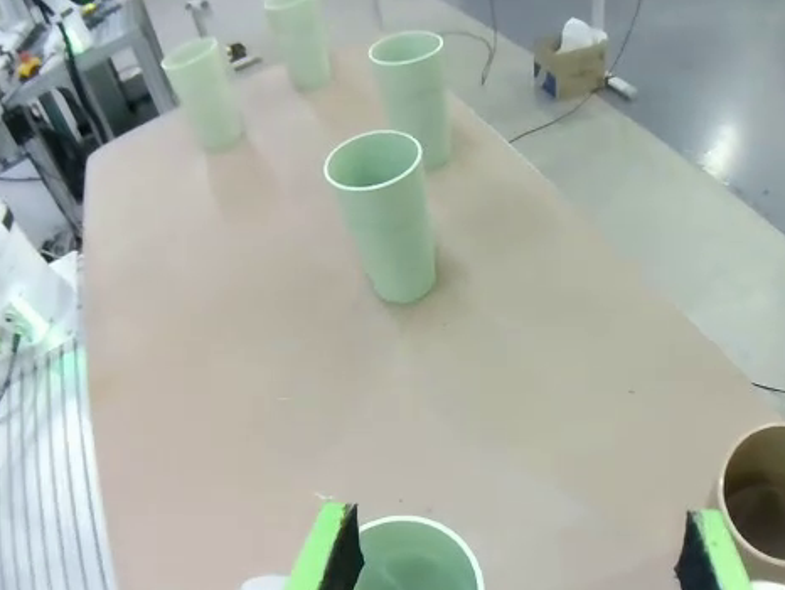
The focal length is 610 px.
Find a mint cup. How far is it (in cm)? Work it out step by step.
Location: (396, 199)
Edge pixels: (345, 223), (427, 212)
Apparent size = sqrt((427 - 345)^2 + (223 - 212)^2) = 83 px
True size ≈ 7.5 cm
Depth = focal length * true size / apparent size = 610 * 7.5 / 83 = 55.1 cm
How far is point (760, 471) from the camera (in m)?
0.357
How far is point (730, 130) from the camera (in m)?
2.161
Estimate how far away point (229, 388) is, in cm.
57.4
